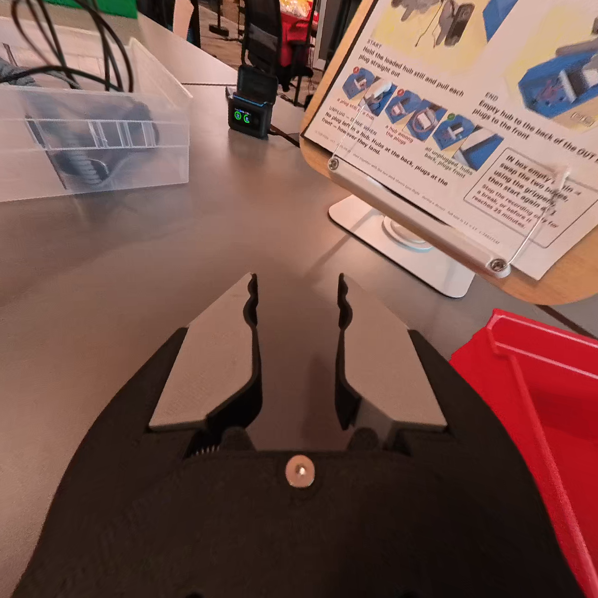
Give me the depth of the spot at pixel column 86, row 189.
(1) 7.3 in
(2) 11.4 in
2

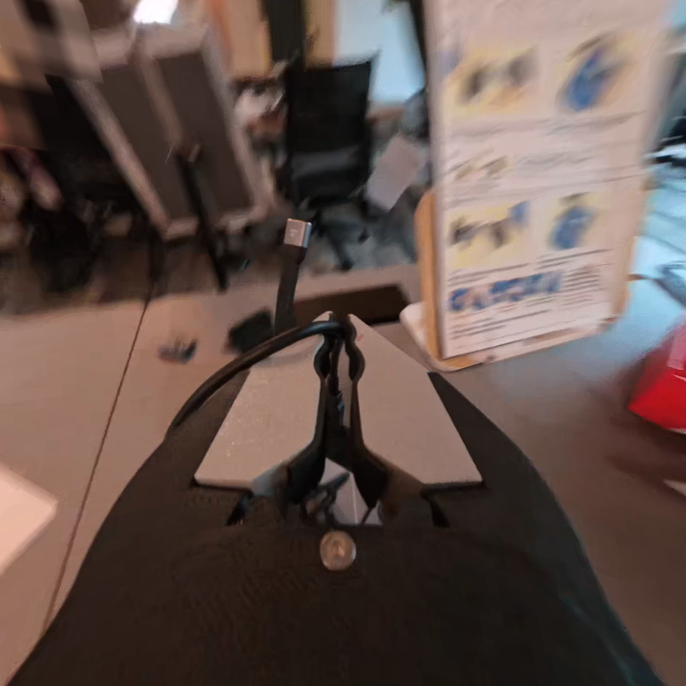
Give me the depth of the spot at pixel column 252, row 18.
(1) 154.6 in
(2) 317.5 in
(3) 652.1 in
1

